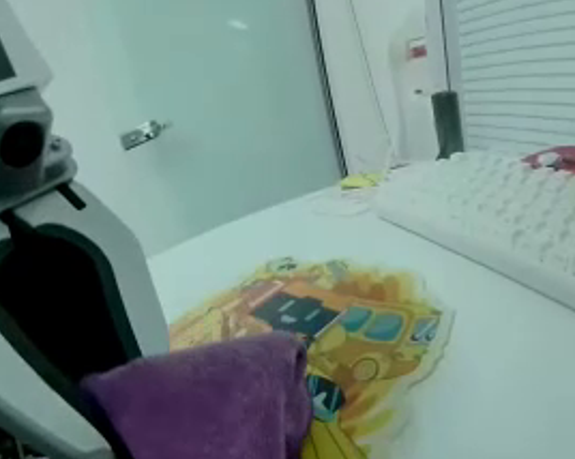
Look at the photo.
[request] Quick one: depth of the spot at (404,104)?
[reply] 1853 mm.
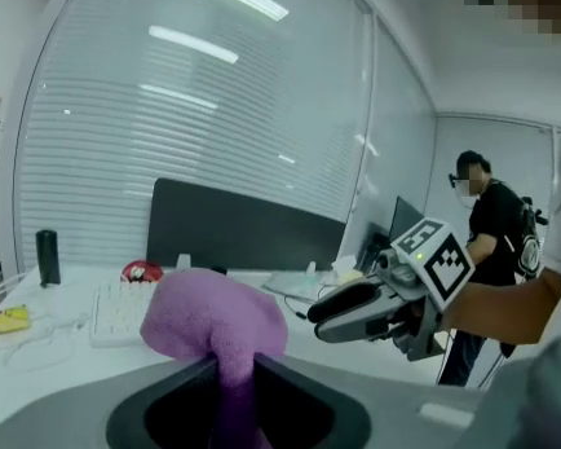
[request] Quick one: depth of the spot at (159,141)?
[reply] 444 mm.
